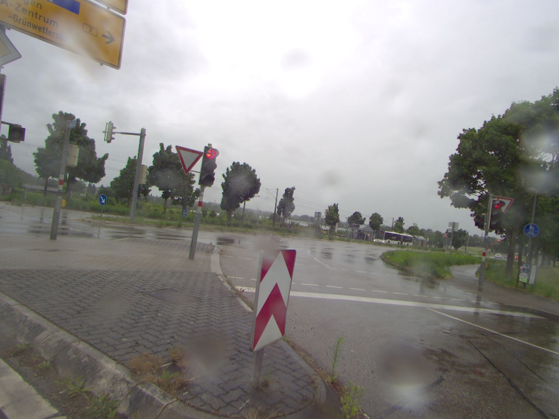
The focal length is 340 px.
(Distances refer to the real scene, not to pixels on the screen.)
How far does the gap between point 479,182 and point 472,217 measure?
8.89m

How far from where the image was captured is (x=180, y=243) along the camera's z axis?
13367 mm

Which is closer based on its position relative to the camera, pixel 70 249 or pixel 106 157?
pixel 70 249

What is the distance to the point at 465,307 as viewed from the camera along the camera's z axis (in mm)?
9238

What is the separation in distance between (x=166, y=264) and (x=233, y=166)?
42419 mm

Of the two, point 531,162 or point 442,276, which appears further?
point 531,162

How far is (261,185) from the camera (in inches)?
2025

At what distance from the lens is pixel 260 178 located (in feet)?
168

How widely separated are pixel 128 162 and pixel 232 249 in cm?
4885

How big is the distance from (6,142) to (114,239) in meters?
6.22

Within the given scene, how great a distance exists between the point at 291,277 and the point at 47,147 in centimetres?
3733

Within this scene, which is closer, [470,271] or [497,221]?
[497,221]

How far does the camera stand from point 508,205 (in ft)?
43.1

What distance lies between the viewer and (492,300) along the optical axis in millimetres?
11466

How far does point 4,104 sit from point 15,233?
17.7 feet

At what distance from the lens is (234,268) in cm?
1010

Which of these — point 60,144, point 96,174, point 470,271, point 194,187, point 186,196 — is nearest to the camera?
point 470,271

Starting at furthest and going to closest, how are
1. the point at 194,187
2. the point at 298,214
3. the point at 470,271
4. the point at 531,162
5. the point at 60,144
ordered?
the point at 194,187, the point at 60,144, the point at 470,271, the point at 531,162, the point at 298,214

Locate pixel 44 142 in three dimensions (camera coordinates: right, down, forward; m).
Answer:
(-24.84, -6.77, 37.91)

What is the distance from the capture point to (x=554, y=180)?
15.1 meters

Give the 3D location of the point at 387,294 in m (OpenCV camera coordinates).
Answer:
(2.98, 2.25, 9.28)

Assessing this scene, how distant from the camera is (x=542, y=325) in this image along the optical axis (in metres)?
8.20

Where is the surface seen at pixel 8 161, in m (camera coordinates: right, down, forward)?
(-5.55, -0.94, 7.35)
